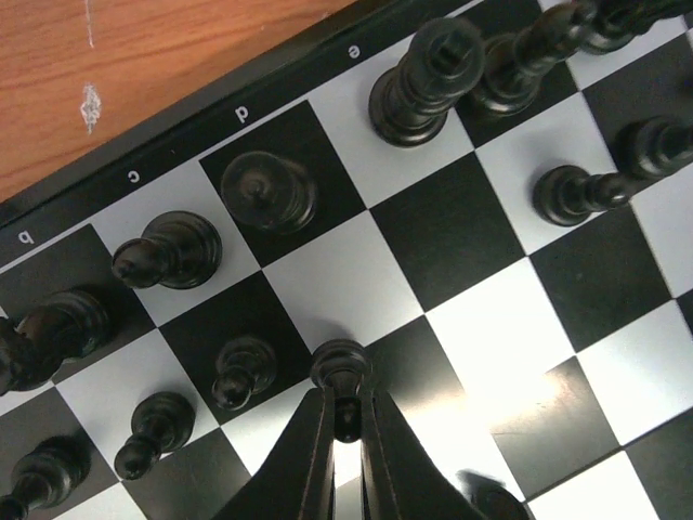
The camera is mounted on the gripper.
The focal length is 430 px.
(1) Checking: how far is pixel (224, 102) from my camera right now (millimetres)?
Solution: 105 mm.
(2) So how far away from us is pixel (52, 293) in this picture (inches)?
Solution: Close to 4.2 in.
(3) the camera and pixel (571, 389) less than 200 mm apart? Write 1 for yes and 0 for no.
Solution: 1
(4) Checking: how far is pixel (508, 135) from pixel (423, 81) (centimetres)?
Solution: approx 4.9 cm
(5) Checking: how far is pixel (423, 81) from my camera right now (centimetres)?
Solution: Around 7.0 cm.
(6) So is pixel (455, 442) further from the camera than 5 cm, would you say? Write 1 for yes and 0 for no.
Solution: 1
